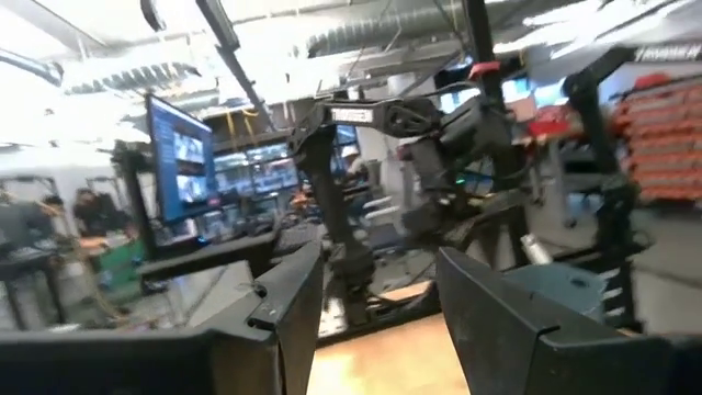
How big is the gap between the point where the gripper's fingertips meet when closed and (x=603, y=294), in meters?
0.537

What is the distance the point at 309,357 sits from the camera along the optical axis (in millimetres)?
89

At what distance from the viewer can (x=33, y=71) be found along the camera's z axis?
364.7 cm

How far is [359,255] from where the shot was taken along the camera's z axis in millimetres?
682

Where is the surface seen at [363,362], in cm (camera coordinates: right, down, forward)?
(1.6, 27.0, 59.2)

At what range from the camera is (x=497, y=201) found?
17.04 inches

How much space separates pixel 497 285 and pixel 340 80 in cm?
561.9

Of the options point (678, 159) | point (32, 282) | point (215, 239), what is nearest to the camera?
point (215, 239)

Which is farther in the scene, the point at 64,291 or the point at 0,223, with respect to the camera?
the point at 64,291

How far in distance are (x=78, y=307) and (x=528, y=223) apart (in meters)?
4.418

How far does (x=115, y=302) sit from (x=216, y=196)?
3132 millimetres

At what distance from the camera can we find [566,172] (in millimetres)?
3808

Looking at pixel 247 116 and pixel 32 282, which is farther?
pixel 247 116

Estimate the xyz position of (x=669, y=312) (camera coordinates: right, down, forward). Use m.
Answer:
(1.581, 0.556, 1.761)

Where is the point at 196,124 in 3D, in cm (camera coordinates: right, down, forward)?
(-68.1, -33.2, 153.5)

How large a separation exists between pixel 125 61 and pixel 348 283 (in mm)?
4437

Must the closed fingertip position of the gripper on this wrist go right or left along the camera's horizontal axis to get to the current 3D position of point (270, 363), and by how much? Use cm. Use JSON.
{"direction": "left", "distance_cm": 2.3}

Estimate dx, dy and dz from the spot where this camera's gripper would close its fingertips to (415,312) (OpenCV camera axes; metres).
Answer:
(0.111, 0.200, 0.592)

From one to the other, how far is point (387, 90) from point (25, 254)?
4798mm

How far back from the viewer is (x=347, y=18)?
4152 millimetres

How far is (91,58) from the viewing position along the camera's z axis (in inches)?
151.14

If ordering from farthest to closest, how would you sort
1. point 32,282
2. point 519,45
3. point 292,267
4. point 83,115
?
1. point 519,45
2. point 83,115
3. point 32,282
4. point 292,267

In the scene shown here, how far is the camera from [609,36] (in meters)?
4.675

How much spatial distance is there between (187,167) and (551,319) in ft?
4.821

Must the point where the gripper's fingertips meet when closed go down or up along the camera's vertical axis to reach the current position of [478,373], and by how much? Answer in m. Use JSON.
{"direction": "down", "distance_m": 0.020}

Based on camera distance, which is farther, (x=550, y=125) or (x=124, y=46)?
(x=124, y=46)

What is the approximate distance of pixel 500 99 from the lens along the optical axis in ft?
2.313
